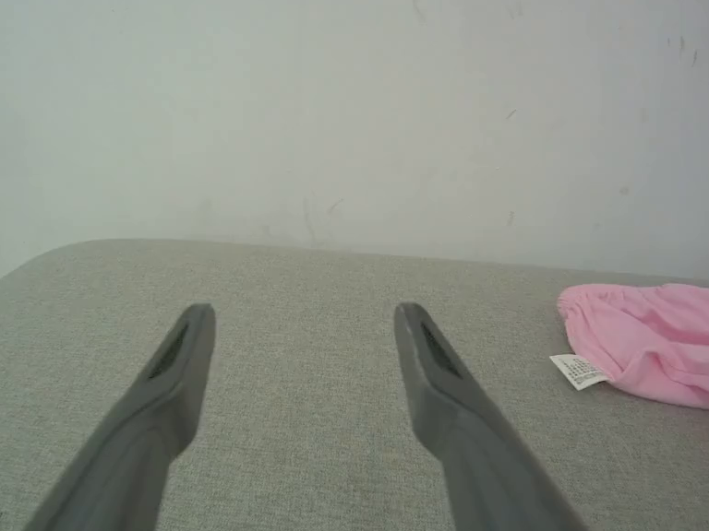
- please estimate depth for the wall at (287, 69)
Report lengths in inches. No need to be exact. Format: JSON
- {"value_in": 21}
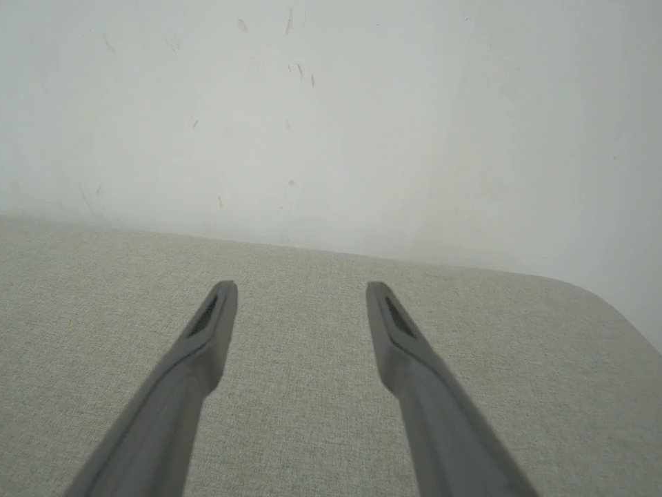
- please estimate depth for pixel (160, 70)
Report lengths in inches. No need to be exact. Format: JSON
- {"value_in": 20}
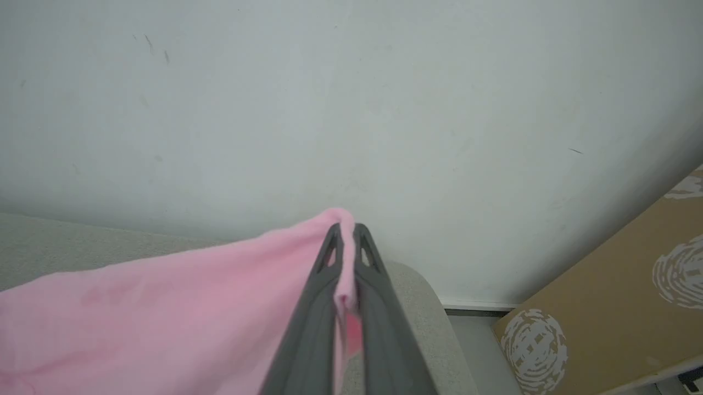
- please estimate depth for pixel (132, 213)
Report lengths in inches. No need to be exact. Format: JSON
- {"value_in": 18}
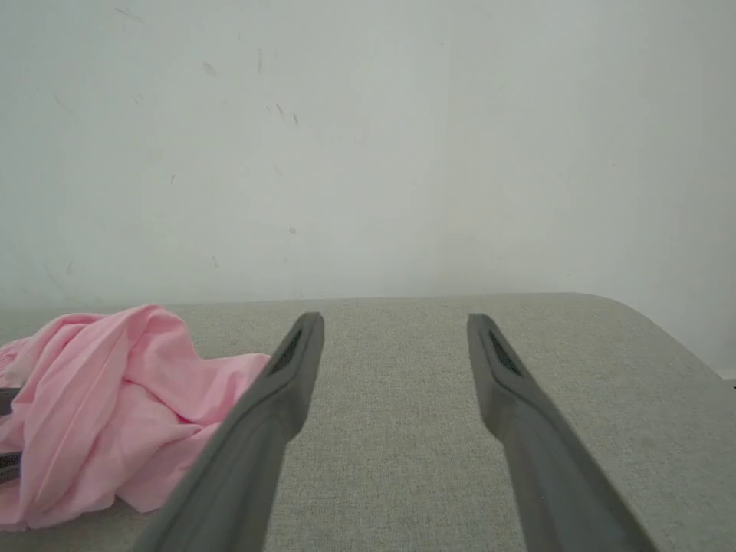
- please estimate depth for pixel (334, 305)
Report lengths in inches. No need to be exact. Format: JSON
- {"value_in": 18}
